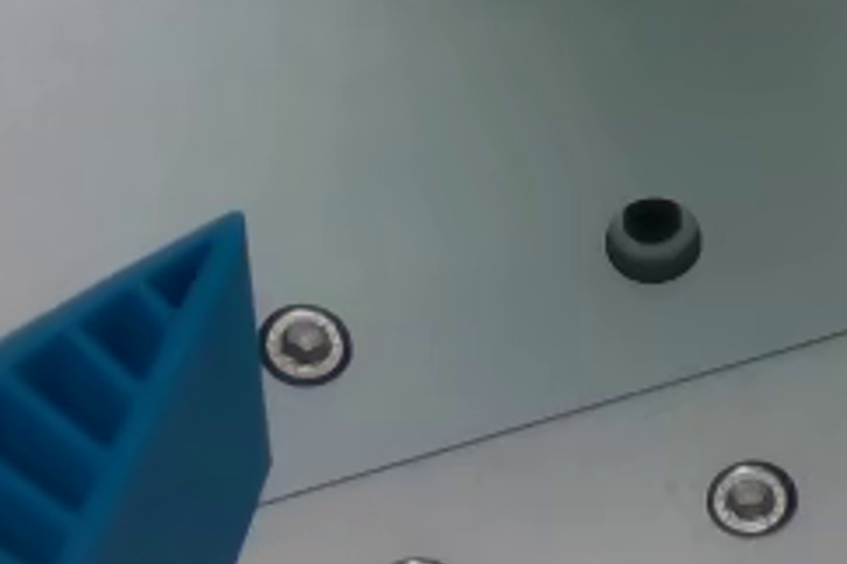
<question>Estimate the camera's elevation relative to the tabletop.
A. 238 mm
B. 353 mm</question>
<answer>B.</answer>
